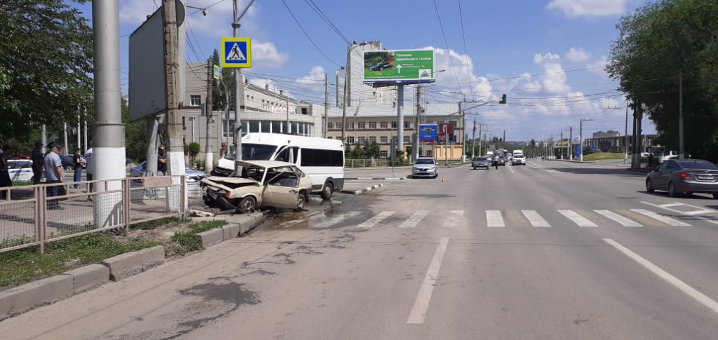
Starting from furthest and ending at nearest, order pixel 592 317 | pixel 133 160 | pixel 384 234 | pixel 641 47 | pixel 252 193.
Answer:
1. pixel 133 160
2. pixel 641 47
3. pixel 252 193
4. pixel 384 234
5. pixel 592 317

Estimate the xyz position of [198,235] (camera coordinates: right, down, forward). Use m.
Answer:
(-2.99, 1.23, 9.65)

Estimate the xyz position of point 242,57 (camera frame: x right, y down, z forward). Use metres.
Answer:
(-3.96, -3.83, 17.61)

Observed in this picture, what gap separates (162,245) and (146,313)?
9.77ft

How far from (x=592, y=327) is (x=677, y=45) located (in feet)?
157

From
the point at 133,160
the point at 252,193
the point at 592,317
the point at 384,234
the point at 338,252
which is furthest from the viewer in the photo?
the point at 133,160

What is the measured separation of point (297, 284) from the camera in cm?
682

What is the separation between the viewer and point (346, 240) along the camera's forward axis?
34.8ft

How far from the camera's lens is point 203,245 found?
968 cm

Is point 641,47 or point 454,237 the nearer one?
point 454,237

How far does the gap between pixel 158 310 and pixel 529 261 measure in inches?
220

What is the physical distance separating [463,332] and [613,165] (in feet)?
270

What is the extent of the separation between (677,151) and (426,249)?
164ft

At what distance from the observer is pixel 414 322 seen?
5.23m

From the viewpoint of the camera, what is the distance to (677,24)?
42781 millimetres

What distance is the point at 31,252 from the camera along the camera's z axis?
24.2 ft

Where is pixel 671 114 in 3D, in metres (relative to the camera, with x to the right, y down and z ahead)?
(29.50, -5.23, 48.75)

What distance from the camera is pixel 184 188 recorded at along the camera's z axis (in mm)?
11398

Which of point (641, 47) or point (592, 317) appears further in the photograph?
point (641, 47)

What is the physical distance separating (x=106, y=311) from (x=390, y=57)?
71.0 m

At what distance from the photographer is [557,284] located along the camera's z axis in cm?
675

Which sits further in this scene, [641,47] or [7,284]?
[641,47]

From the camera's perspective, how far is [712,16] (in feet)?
131
